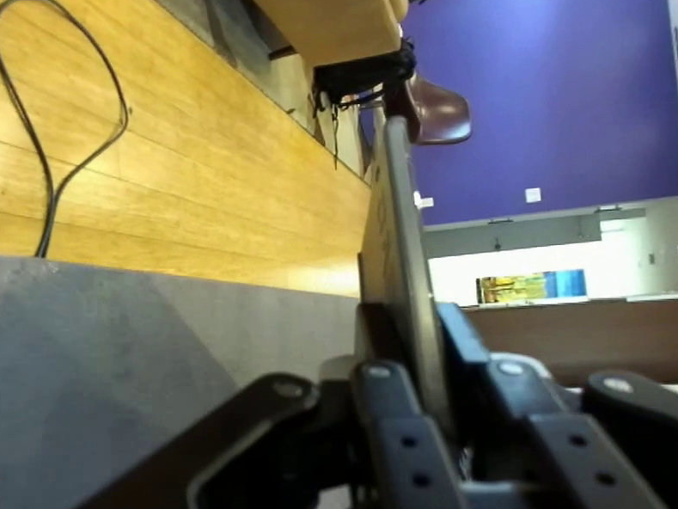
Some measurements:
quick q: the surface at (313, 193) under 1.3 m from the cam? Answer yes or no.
no
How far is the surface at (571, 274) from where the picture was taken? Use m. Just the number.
4.71
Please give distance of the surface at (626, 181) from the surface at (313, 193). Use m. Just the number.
2.56
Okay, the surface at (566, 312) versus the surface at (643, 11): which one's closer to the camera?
surface at (566, 312)
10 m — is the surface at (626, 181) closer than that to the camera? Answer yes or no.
yes
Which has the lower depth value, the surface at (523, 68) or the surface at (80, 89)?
surface at (80, 89)
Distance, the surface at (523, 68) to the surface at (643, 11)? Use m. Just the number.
0.76
